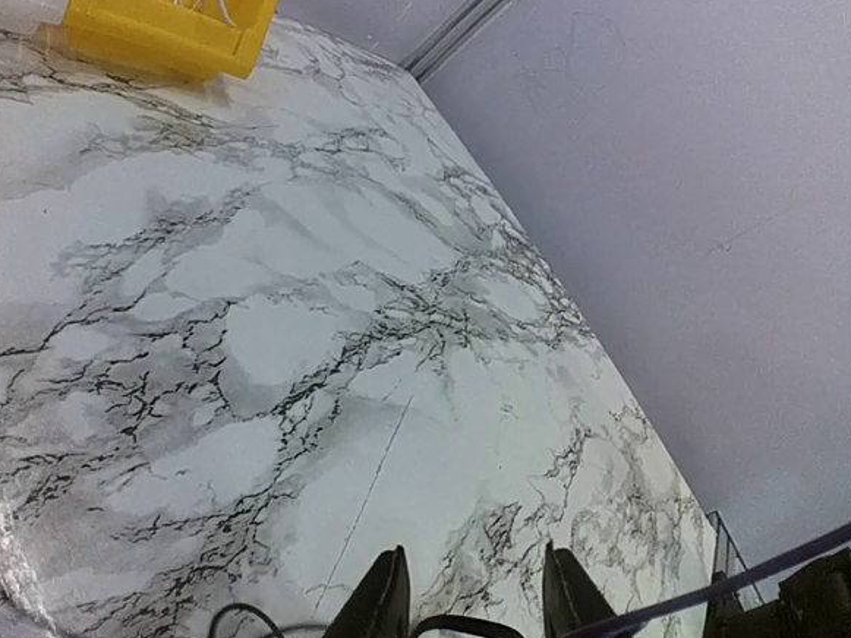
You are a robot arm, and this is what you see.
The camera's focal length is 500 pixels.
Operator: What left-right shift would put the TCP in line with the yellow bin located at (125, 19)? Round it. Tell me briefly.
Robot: 17 centimetres left, roughly.
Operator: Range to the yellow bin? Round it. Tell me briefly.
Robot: 17 centimetres from the camera.
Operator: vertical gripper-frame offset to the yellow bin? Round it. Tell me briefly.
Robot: Estimate: 15 centimetres up.
